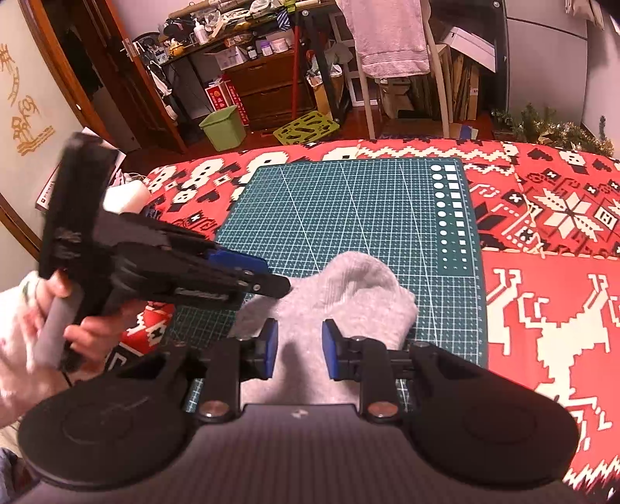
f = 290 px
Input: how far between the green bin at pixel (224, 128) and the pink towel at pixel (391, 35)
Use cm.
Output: Approximately 116.7 cm.
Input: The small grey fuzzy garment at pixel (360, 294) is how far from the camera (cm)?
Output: Approximately 20.0 cm.
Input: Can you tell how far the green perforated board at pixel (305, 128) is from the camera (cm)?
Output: Approximately 144.6 cm.
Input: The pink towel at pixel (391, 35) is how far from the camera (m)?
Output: Approximately 0.740 m.
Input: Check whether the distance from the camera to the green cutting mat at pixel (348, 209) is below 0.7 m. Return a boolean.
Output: True
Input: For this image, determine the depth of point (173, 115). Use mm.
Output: Approximately 1742 mm.
